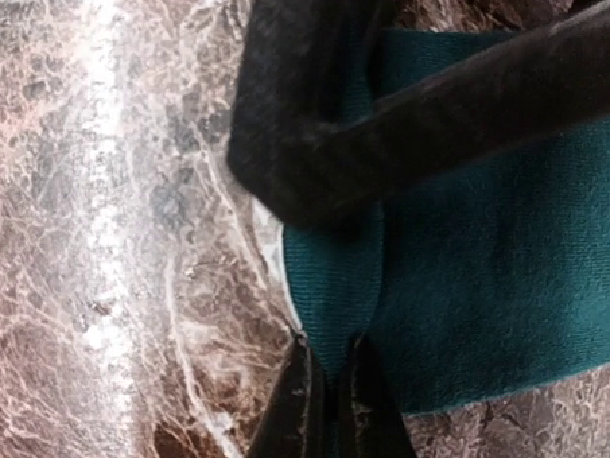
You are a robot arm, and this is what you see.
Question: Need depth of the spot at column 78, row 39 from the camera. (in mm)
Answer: The camera sees the spot at column 78, row 39 at a depth of 86 mm.

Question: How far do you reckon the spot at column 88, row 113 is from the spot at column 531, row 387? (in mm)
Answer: Between the spot at column 88, row 113 and the spot at column 531, row 387, the distance is 121 mm.

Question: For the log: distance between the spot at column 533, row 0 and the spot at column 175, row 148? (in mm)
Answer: The vector from the spot at column 533, row 0 to the spot at column 175, row 148 has a length of 94 mm.

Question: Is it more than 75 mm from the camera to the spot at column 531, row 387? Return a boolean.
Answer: true

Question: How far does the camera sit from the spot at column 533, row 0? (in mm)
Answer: The spot at column 533, row 0 sits 97 mm from the camera.

